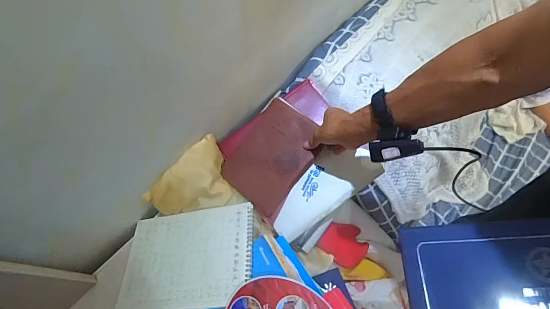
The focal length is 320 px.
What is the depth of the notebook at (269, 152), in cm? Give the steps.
Opposite edges: (299, 112), (241, 194)
Actual size ≈ 21.7 cm
Apparent size = √((299 − 241)² + (194 − 112)²) = 100 px
Distance = focal length × actual size ÷ apparent size = 320 × 21.7 ÷ 100 = 69.4 cm
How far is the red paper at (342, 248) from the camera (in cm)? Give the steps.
Opposite edges: (328, 226), (364, 258)
Actual size ≈ 12.2 cm
Apparent size = √((364 − 328)² + (258 − 226)²) = 48 px
Distance = focal length × actual size ÷ apparent size = 320 × 12.2 ÷ 48 = 81.3 cm
